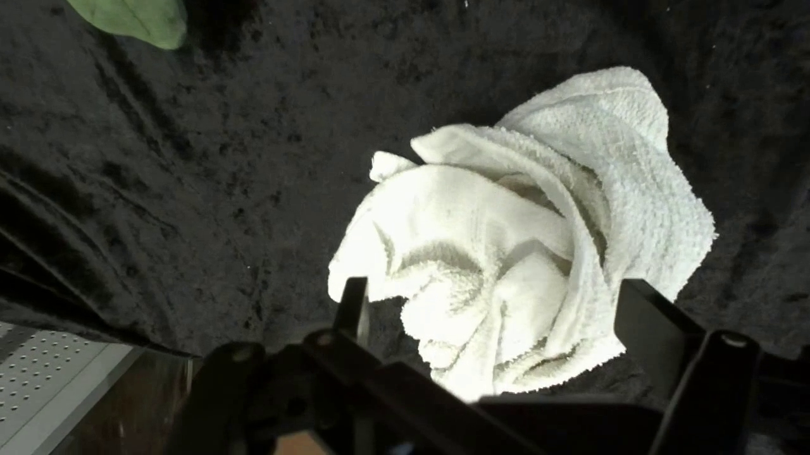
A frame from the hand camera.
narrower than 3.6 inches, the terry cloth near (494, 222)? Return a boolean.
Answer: False
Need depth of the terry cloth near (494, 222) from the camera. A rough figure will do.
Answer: Its depth is about 20 centimetres.
